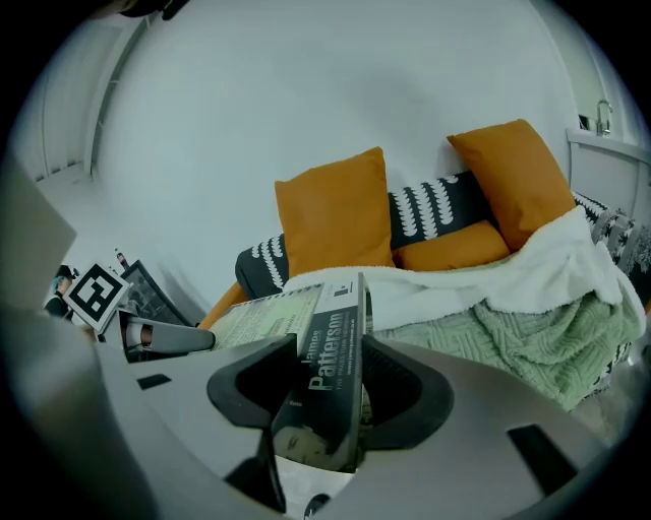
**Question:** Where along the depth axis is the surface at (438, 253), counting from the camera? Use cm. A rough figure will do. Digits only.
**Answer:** 40

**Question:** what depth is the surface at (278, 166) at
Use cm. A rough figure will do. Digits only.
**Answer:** 51

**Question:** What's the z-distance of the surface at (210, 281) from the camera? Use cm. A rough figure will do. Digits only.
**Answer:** 98

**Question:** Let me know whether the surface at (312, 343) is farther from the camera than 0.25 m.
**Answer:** nope

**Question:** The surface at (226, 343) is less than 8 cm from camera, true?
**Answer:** nope

